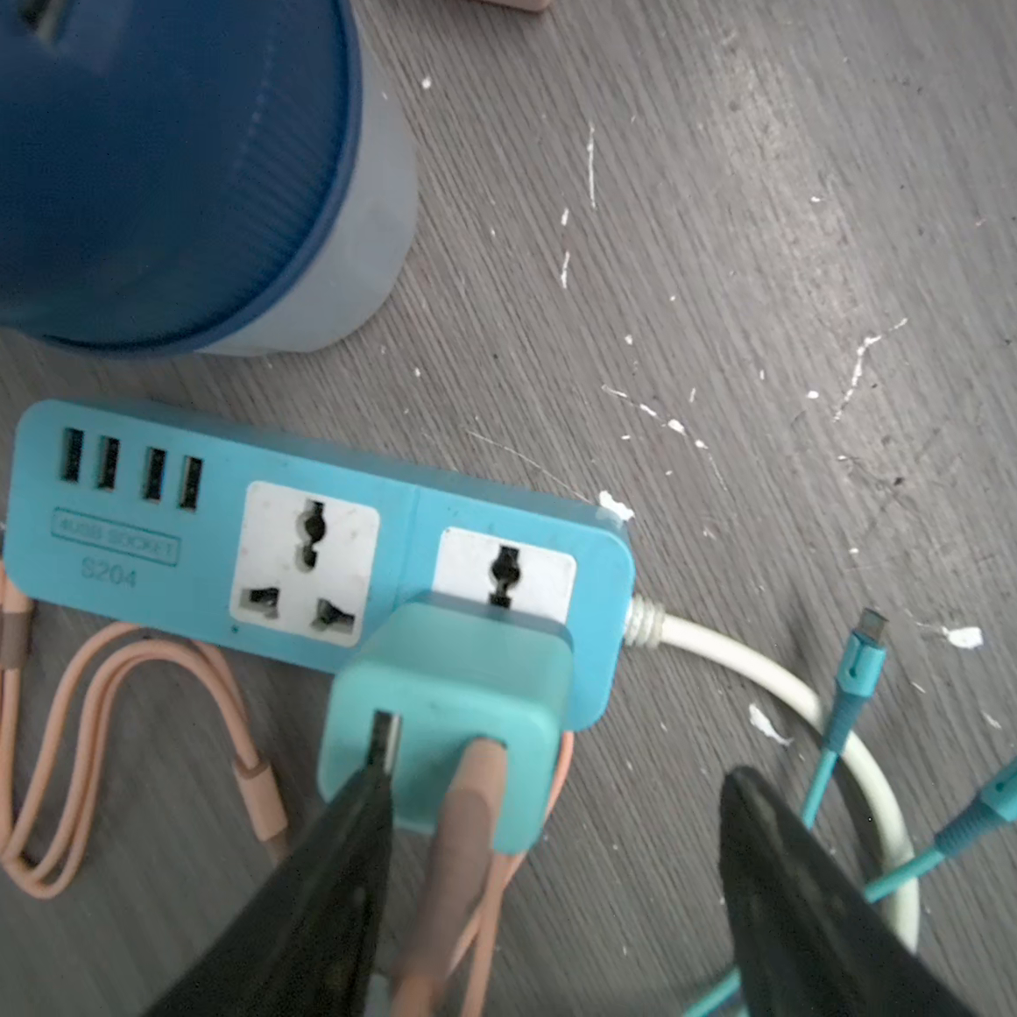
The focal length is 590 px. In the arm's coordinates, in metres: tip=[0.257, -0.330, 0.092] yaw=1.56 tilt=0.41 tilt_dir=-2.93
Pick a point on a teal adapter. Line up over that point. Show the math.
Teal adapter: at (468, 668)
Spot straight below the gripper: (546, 804)
Error right in the picture ≈ -0.014 m
Error up in the picture ≈ 0.019 m
Picture right, in the arm's axes = (cos(yaw), sin(yaw)) = (cos(1.56), sin(1.56)) = (0.011, 1.000)
Picture up, in the arm's axes = (-sin(yaw), cos(yaw)) = (-1.000, 0.011)
Move = error right × picture right + error up × picture up = -0.014 × (0.011, 1.000) + 0.019 × (-1.000, 0.011) = (-0.019, -0.014) m
Goal = tip + move = (0.257, -0.330) + (-0.019, -0.014) = (0.238, -0.344) m
Length of the move = √((-0.019)² + (-0.014)²) = 0.024 m
Lined up before the move (within 0.02 m)? 0.024 ≥ 0.02, so no
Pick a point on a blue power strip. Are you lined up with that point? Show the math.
Blue power strip: at (193, 526)
Spot straight below the gripper: (546, 804)
Error right in the picture ≈ -0.089 m
Error up in the picture ≈ 0.035 m
Picture right, in the arm's axes = (cos(yaw), sin(yaw)) = (cos(1.56), sin(1.56)) = (0.011, 1.000)
Picture up, in the arm's axes = (-sin(yaw), cos(yaw)) = (-1.000, 0.011)
Move = error right × picture right + error up × picture up = -0.089 × (0.011, 1.000) + 0.035 × (-1.000, 0.011) = (-0.036, -0.089) m
Goal = tip + move = (0.257, -0.330) + (-0.036, -0.089) = (0.221, -0.419) m
Length of the move = √((-0.036)² + (-0.089)²) = 0.096 m
Lined up (within 0.02 m)? 0.096 ≥ 0.02, so no
